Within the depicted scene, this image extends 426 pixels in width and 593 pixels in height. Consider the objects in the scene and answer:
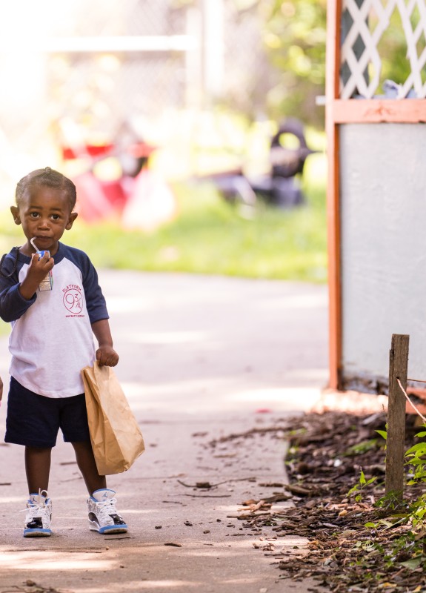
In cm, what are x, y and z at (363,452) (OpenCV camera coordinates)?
(75, 78, 1059)

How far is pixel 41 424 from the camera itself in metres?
7.84

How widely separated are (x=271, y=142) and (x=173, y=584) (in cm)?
2107

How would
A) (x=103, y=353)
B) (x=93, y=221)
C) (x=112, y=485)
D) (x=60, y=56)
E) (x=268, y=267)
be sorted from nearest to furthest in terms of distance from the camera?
(x=103, y=353)
(x=112, y=485)
(x=268, y=267)
(x=93, y=221)
(x=60, y=56)

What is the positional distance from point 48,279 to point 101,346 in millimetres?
397

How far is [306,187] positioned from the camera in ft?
98.0

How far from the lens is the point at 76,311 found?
26.0 ft

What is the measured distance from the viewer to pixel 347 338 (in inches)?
439

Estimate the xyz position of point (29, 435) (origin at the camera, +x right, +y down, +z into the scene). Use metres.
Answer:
(-0.68, 0.51, 7.82)

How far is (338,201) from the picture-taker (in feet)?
36.4

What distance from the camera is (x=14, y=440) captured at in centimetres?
786

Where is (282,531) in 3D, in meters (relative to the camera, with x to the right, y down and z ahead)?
(0.26, 0.89, 7.94)

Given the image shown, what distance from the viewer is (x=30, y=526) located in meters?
7.83

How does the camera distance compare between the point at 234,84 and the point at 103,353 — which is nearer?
the point at 103,353

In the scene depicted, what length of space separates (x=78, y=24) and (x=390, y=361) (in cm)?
2997

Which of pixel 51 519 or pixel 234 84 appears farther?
pixel 234 84

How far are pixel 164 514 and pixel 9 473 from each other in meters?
1.62

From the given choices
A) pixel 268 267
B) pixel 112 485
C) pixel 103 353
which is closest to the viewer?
pixel 103 353

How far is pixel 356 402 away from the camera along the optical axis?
12.6 meters

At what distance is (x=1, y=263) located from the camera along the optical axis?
25.6ft

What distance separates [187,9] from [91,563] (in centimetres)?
2786

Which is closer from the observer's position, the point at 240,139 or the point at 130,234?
the point at 130,234

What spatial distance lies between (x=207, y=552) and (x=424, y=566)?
38.5 inches
